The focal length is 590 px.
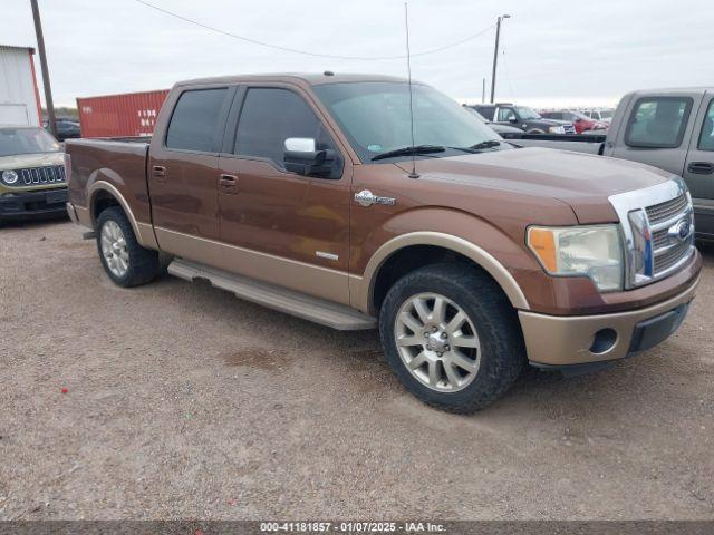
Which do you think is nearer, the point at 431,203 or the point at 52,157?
the point at 431,203

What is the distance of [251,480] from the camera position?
9.42ft

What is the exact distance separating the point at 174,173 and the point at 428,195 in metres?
2.47

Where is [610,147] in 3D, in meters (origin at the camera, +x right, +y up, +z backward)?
(2.93, 1.38, -6.86)

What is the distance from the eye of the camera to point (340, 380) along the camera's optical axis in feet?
12.8

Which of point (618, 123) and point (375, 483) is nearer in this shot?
point (375, 483)

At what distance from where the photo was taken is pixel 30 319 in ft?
16.8

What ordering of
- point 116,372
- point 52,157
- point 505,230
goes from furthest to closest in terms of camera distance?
1. point 52,157
2. point 116,372
3. point 505,230

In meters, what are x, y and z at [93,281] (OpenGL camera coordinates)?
(-2.78, -0.15, -6.25)

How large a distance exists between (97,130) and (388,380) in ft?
76.4

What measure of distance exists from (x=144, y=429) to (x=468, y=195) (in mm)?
2209

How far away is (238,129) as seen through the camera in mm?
4434

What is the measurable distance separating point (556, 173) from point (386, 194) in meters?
0.95

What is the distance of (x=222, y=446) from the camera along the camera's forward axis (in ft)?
10.4

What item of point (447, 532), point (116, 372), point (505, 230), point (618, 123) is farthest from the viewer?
point (618, 123)

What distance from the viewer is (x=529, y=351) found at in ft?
9.97

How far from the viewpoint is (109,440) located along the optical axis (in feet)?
10.6

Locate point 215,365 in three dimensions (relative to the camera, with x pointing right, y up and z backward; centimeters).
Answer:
(-99, -68, -417)

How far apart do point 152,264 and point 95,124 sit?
20598 millimetres

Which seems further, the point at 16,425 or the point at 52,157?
the point at 52,157

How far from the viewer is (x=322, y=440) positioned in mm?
3219

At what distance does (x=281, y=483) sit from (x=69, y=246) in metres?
6.33

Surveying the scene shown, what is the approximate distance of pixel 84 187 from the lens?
6.07m
